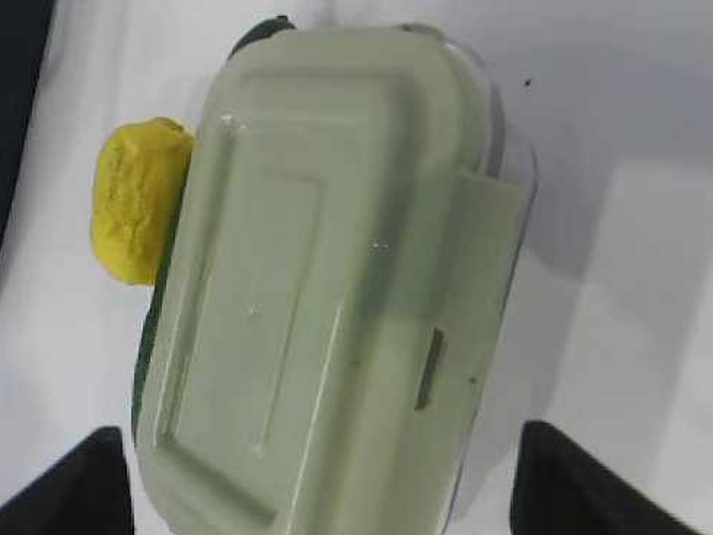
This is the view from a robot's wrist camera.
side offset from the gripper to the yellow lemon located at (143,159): Left by 0.06 m.
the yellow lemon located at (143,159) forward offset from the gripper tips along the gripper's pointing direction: 0.18 m.
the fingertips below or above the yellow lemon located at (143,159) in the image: Below.
